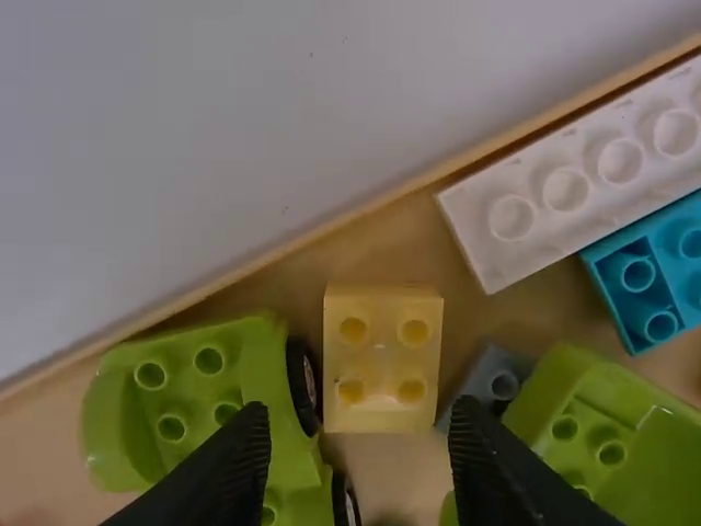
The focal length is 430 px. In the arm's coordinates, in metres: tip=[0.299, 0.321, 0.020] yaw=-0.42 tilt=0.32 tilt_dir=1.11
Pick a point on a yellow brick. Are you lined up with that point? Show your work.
Yellow brick: at (382, 369)
Going straight down, the gripper lands at: (360, 376)
Error right in the image ≈ 0.005 m
Error up in the image ≈ 0.002 m
Image right, in the arm's axes = (cos(yaw), sin(yaw)) = (cos(-0.42), sin(-0.42)) = (0.913, -0.408)
Image up, in the arm's axes = (-sin(yaw), cos(yaw)) = (0.408, 0.913)
Move = error right * image right + error up * image up = 0.005 * (0.913, -0.408) + 0.002 * (0.408, 0.913) = (0.005, 0.000) m
Goal = tip + move = (0.299, 0.321) + (0.005, 0.000) = (0.304, 0.321) m
Distance to move = sqrt(0.005^2 + 0.000^2) = 0.005 m
Lined up (within 0.02 m)? 0.005 < 0.02, so yes
